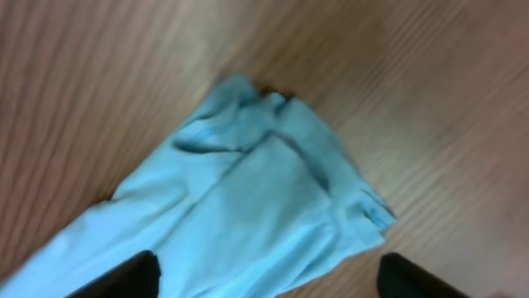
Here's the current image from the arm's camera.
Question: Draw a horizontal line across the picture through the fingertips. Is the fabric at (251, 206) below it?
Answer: no

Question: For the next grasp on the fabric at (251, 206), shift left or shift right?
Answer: left

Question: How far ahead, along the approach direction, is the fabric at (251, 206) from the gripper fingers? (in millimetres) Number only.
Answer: 129

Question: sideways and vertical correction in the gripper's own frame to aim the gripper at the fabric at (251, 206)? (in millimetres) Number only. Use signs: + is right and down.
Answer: -14, 62

